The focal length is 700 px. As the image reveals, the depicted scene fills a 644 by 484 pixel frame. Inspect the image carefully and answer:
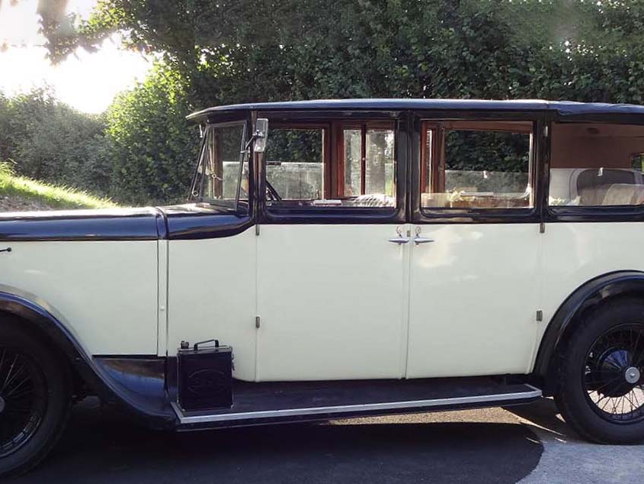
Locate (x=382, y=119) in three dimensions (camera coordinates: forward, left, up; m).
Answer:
(4.12, -0.36, 0.72)

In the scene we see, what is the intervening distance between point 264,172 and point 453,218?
44.7 inches

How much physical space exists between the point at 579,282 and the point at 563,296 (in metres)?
0.13

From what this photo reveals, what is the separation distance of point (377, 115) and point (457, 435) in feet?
6.69

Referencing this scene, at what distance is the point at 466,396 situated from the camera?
13.3 feet

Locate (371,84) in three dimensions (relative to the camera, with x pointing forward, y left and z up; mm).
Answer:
(8766, -619, 1971)

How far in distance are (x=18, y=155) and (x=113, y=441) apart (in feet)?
45.9

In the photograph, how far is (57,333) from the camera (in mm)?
3441

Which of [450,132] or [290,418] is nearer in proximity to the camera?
[290,418]

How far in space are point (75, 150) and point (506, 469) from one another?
1424cm

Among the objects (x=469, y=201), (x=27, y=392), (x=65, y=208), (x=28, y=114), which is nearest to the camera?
(x=27, y=392)

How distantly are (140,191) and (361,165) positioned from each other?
6.91m

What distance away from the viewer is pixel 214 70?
9945mm

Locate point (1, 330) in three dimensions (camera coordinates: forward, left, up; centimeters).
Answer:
(347, 161, -44)

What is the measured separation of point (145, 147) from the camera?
35.2 feet

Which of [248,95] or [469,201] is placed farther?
[248,95]

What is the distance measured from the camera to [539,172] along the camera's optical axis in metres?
4.23

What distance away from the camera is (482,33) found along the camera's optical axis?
7.99 m

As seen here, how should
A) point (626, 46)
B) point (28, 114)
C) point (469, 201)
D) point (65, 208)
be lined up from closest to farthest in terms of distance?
point (469, 201) → point (626, 46) → point (65, 208) → point (28, 114)

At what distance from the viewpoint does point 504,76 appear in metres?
7.84

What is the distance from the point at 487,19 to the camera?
7992 mm

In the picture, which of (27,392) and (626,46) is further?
(626,46)

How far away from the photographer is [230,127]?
4.20m
